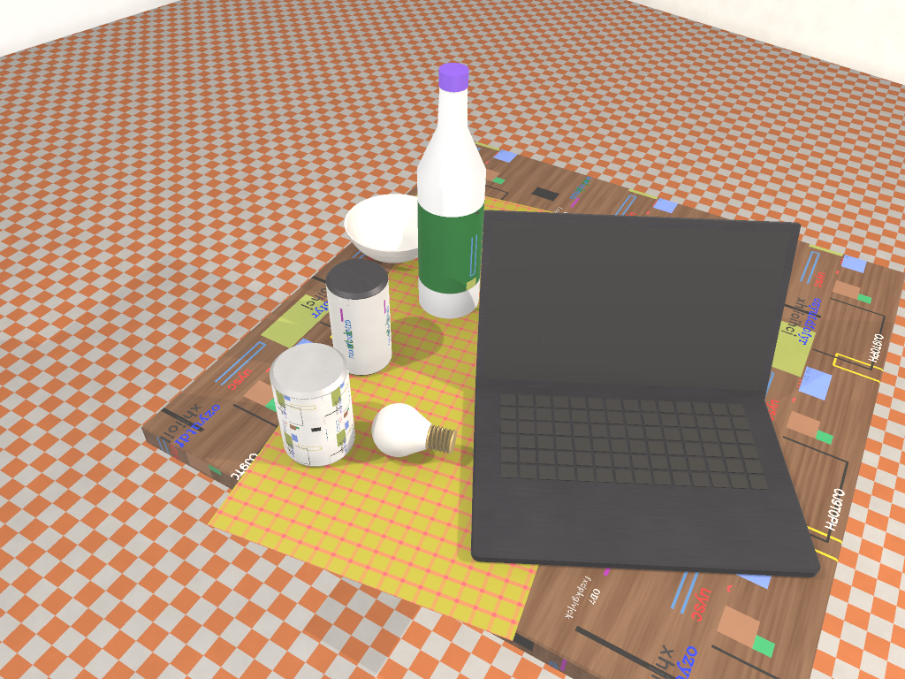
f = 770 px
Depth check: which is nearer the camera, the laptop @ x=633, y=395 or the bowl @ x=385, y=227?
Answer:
The laptop.
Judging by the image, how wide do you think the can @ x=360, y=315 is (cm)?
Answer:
6.3 centimeters.
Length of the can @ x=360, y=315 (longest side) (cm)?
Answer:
13.0 centimeters.
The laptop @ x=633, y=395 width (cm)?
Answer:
31.7 centimeters.
